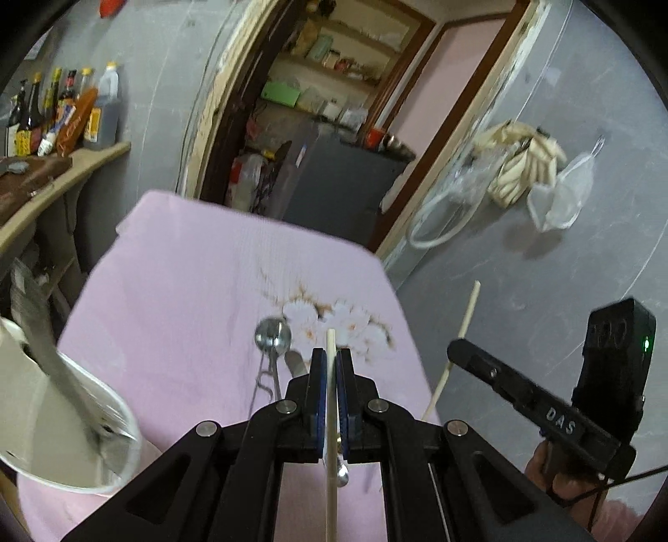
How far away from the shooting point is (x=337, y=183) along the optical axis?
106.7 centimetres

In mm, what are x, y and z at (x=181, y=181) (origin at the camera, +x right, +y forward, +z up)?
(-437, 615, 321)

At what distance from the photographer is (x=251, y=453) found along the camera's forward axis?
0.057m

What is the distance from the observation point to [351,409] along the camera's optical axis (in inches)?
3.13

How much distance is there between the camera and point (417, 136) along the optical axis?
1143 millimetres

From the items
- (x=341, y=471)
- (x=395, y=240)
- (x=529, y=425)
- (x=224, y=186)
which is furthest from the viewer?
(x=224, y=186)

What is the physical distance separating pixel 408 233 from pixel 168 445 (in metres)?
0.740

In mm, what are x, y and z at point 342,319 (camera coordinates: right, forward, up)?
(19, 377, -43)

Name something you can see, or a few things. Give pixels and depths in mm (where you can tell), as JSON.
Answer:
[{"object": "metal spatula", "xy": [54, 359]}, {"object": "white container", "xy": [63, 438]}, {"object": "pink cloth", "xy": [201, 292], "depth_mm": 294}, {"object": "wire handle", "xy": [272, 336]}, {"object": "chopstick", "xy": [331, 417]}]

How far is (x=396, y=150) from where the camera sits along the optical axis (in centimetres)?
107.1

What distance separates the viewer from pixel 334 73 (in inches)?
54.19

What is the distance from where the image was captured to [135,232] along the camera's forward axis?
0.293 m

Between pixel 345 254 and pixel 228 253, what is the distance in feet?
0.744

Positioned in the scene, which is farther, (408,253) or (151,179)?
(408,253)

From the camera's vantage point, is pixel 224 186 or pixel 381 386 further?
pixel 224 186

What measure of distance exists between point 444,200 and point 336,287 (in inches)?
22.75

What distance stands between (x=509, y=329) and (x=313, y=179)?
36.56 inches

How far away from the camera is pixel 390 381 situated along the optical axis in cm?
32.6
